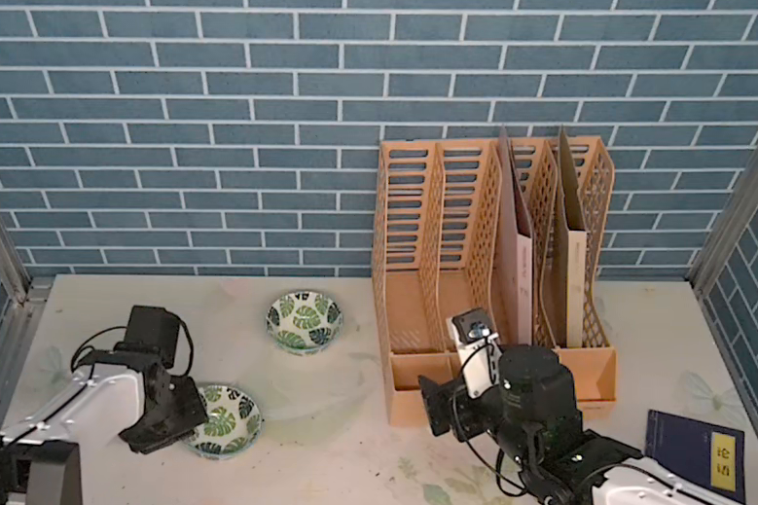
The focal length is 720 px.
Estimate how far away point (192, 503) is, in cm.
97.0
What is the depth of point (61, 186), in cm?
112.0
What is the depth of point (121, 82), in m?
0.986
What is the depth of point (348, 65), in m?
0.966
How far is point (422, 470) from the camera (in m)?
1.008
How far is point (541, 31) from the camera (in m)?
0.930
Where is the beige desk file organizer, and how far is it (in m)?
(466, 228), 1.167 m
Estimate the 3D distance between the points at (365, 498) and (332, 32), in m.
0.621
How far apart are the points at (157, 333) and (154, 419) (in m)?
0.105
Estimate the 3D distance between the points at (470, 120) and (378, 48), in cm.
17.4
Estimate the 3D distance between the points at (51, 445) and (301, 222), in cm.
71.8
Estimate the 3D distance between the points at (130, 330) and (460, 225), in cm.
60.6
